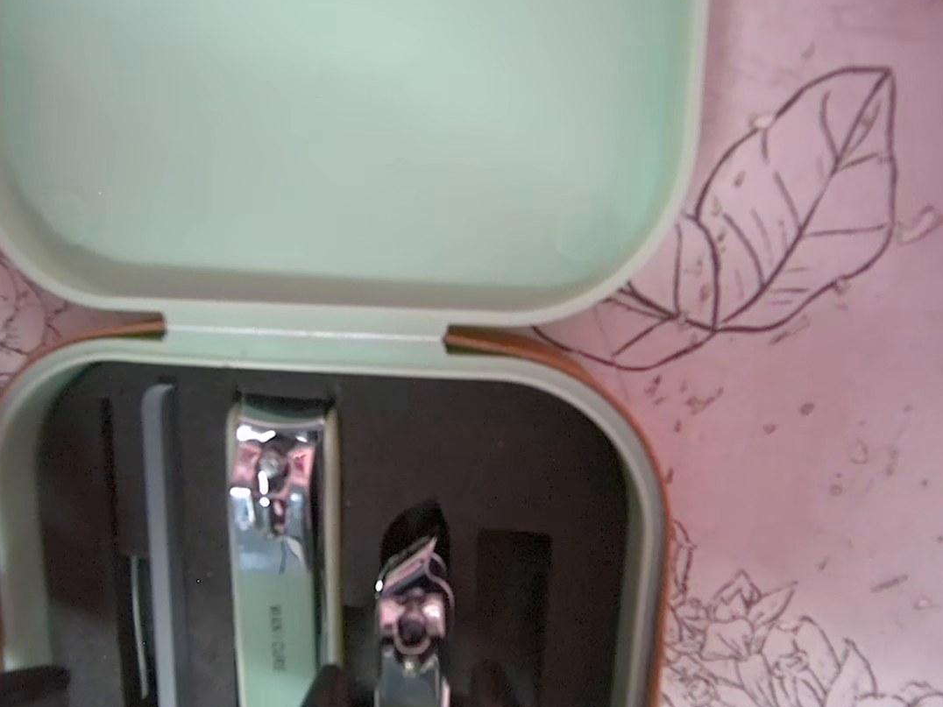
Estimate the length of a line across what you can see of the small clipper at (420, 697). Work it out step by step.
True size ≈ 1.3 cm
Edges: (374, 697), (450, 698)
Size in pixels = √((450 − 374)² + (698 − 697)²) = 76 px
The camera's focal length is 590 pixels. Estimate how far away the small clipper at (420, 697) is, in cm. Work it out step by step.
Depth = focal length × true size / size in pixels = 590 × 1.3 / 76 = 10.1 cm
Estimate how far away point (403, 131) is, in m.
0.09
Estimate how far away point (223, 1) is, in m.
0.09
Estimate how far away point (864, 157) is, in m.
0.09
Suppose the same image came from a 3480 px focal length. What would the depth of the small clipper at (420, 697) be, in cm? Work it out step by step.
Depth = focal length × true size / size in pixels = 3480 × 1.3 / 76 = 59.5 cm
